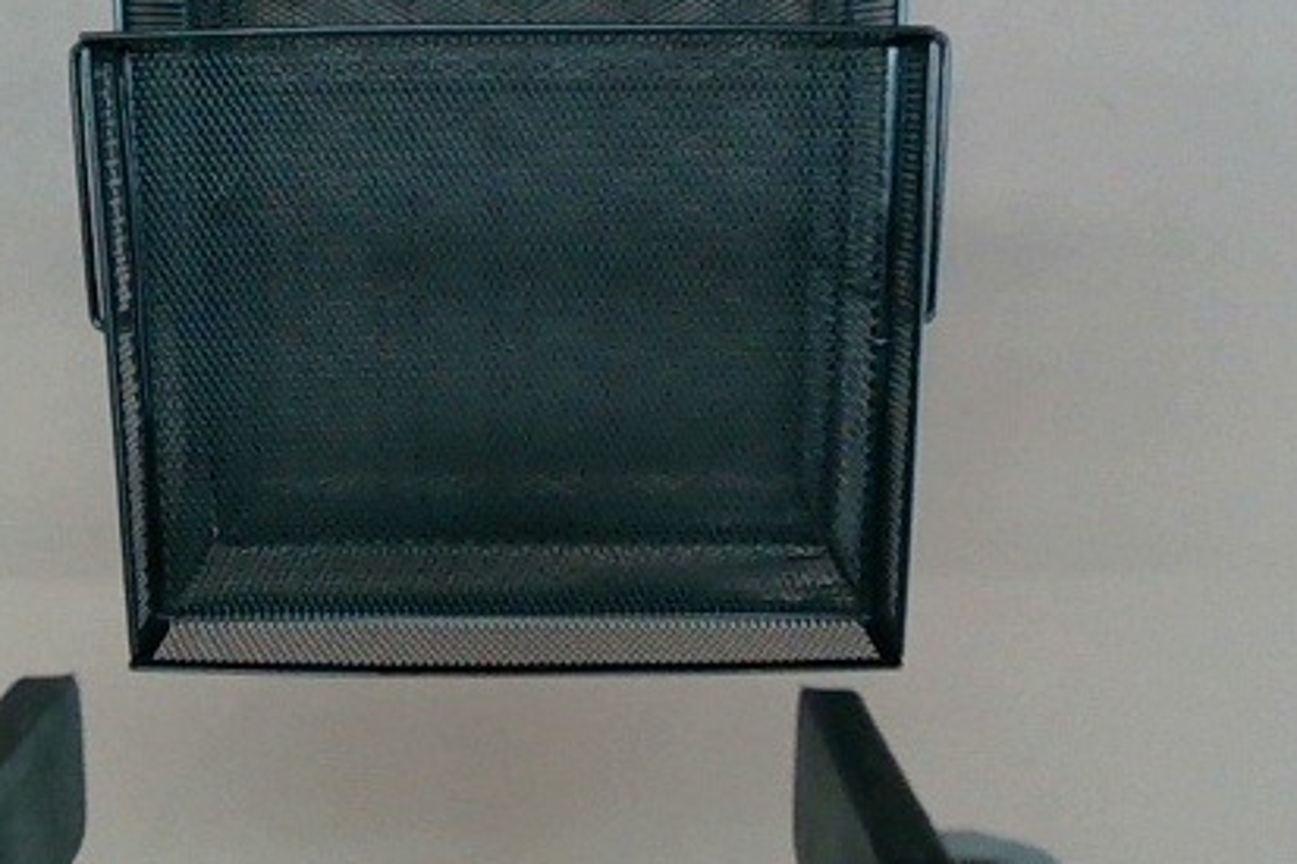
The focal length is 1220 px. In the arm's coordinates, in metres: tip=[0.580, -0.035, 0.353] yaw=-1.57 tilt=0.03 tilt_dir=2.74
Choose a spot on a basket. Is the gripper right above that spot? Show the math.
Basket: at (510, 108)
Spot straight below the gripper: (506, 288)
Error right in the picture ~ 0.004 m
Error up in the picture ~ 0.075 m
Picture right, in the arm's axes = (cos(yaw), sin(yaw)) = (cos(-1.57), sin(-1.57)) = (0.001, -1.000)
Picture up, in the arm's axes = (-sin(yaw), cos(yaw)) = (1.000, 0.001)
Move = error right * picture right + error up * picture up = 0.004 * (0.001, -1.000) + 0.075 * (1.000, 0.001) = (0.075, -0.004) m
New position = tip + move = (0.580, -0.035) + (0.075, -0.004) = (0.655, -0.039) m
Length of the move = sqrt(0.075**2 + (-0.004)**2) = 0.075 m
Lined up (within 0.02 m)? 0.075 >= 0.02, so no
